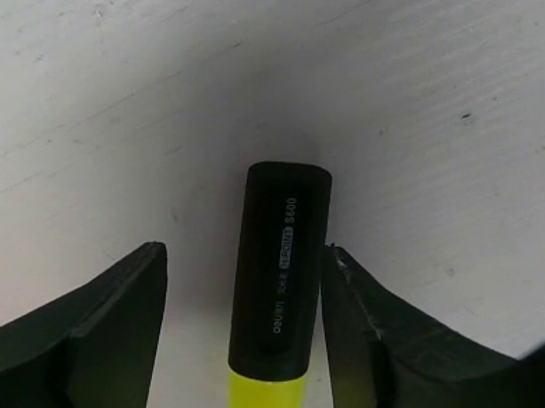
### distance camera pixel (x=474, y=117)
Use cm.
It's roughly 15.3 cm from the lens.

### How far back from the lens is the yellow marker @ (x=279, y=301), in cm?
16.8 cm or so.

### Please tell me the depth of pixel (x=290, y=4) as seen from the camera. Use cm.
It's roughly 13.7 cm from the lens.

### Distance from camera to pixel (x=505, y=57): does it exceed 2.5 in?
Yes

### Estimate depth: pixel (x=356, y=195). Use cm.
The camera is 16.5 cm from pixel (x=356, y=195).

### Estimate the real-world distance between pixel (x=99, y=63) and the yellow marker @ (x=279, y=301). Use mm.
My estimate is 86 mm.

